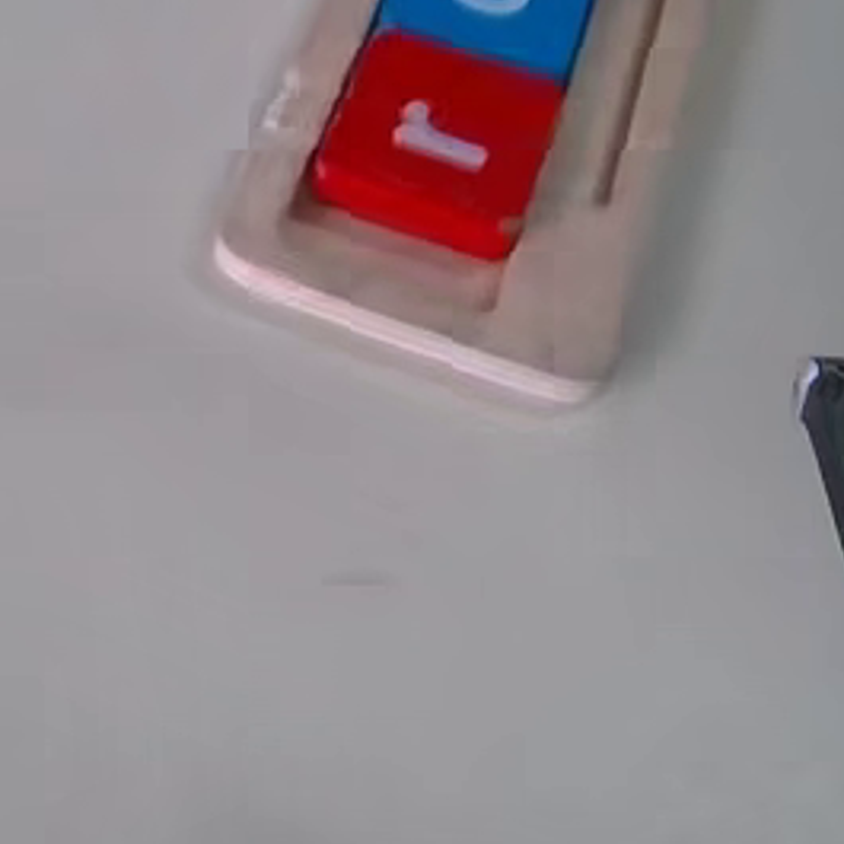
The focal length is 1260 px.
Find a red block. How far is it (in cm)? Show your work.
Location: (434, 141)
Opposite edges: (337, 110), (536, 176)
Size in pixels = sqrt((536 - 337)^2 + (176 - 110)^2) = 210 px
Physical size: about 3.1 cm
Depth = focal length * physical size / size in pixels = 1260 * 3.1 / 210 = 18.6 cm
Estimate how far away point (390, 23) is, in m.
0.196
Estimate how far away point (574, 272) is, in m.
0.180
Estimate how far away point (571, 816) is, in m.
0.144
